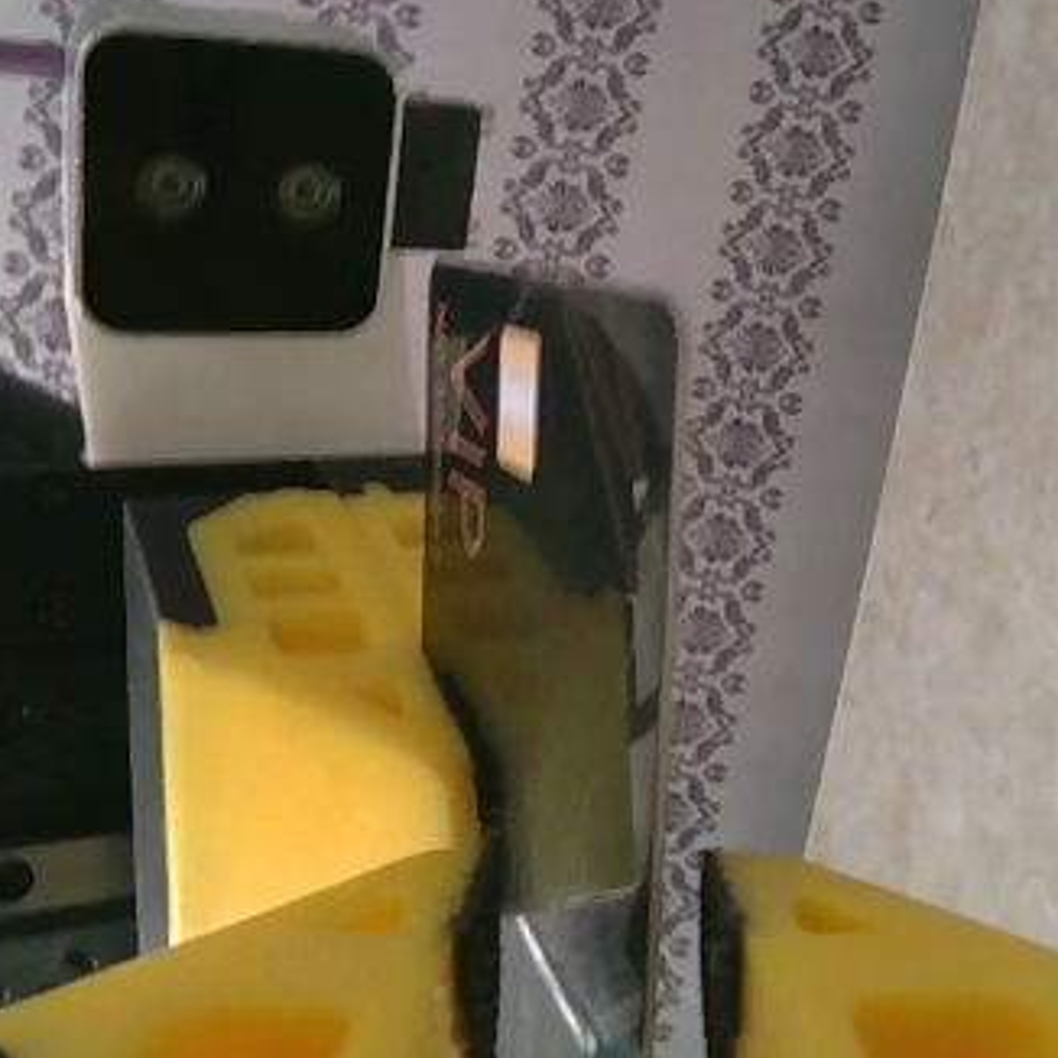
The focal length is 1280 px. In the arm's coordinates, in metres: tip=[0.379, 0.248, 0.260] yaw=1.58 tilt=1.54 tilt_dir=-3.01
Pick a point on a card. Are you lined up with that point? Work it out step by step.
Card: at (546, 579)
Going straight down, the gripper lands at: (613, 913)
Error right in the image ≈ 0.017 m (as if seen from straight overhead; perspective puts the point's pixel left of the landing spot)
Error up in the image ≈ 0.016 m
Image right, in the arm's axes = (cos(yaw), sin(yaw)) = (cos(1.58), sin(1.58)) = (-0.009, 1.000)
Image up, in the arm's axes = (-sin(yaw), cos(yaw)) = (-1.000, -0.009)
Move = error right * image right + error up * image up = 0.017 * (-0.009, 1.000) + 0.016 * (-1.000, -0.009) = (-0.016, 0.017) m
Target = tip + move = (0.379, 0.248) + (-0.016, 0.017) = (0.363, 0.265) m
Distance to move = sqrt((-0.016)^2 + 0.017^2) = 0.023 m
Lined up (within 0.02 m)? 0.023 >= 0.02, so no
